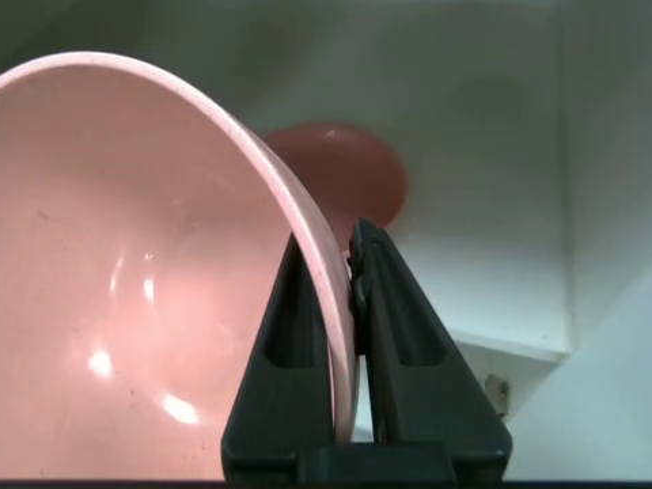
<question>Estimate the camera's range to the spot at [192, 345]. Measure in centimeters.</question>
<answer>roughly 15.8cm</answer>
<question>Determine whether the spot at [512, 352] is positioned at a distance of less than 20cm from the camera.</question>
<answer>no</answer>
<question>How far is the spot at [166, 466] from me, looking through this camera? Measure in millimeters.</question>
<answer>roughly 146mm</answer>
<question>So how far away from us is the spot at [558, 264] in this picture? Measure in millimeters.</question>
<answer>roughly 323mm</answer>
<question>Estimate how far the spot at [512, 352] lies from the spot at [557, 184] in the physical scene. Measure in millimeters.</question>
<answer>roughly 156mm</answer>
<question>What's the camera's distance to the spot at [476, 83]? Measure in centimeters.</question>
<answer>roughly 44.5cm</answer>
